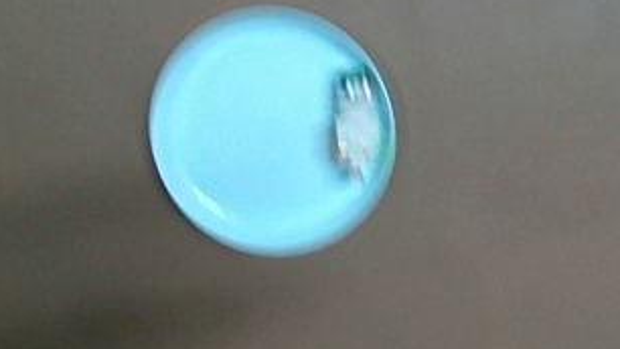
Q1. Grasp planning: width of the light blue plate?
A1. about 18.6 centimetres

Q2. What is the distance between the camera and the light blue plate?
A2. about 60.8 centimetres

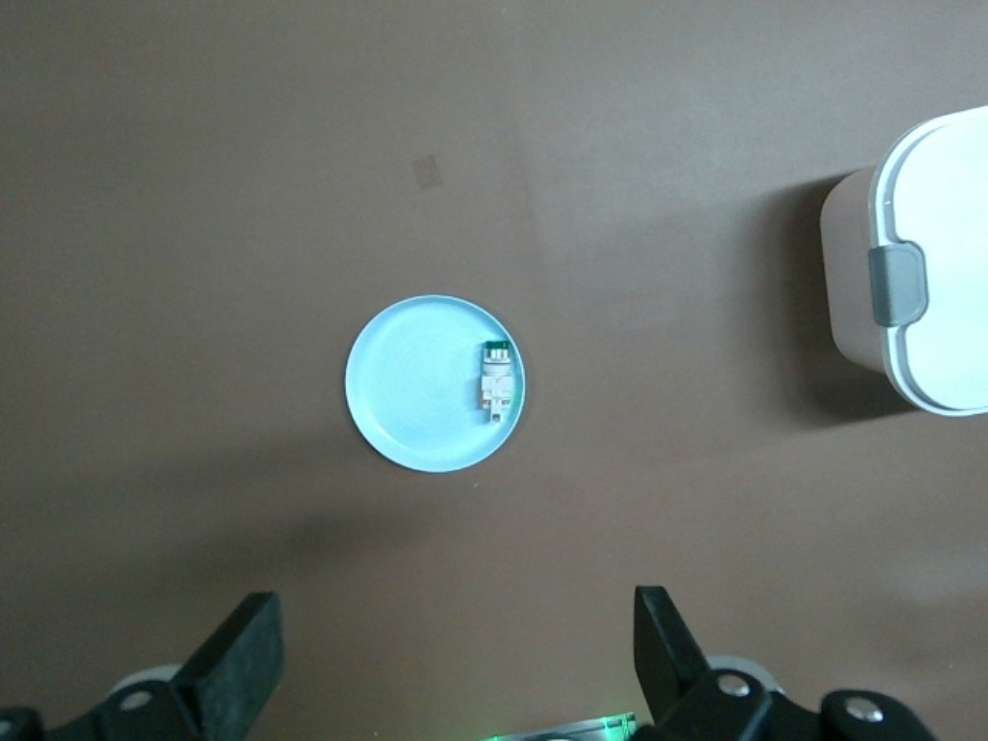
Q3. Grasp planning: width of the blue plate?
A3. about 18.4 centimetres

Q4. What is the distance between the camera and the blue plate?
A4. about 62.7 centimetres

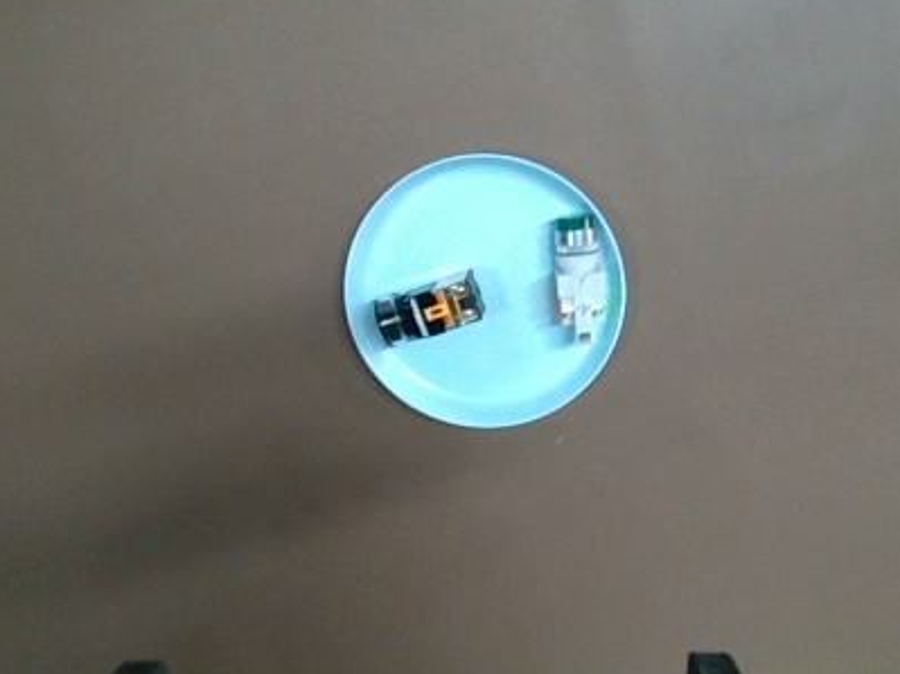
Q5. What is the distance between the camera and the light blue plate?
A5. about 57.3 centimetres

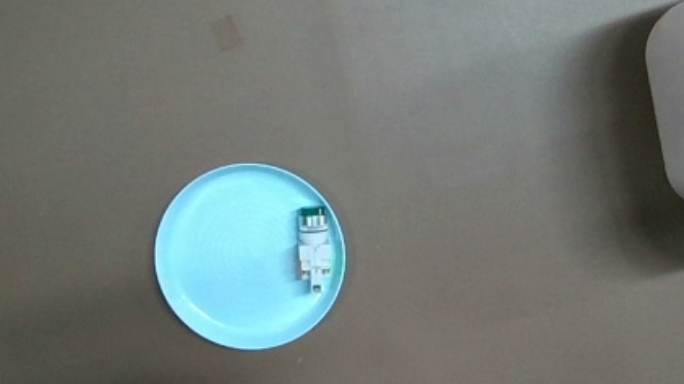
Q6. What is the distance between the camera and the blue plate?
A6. about 62.0 centimetres

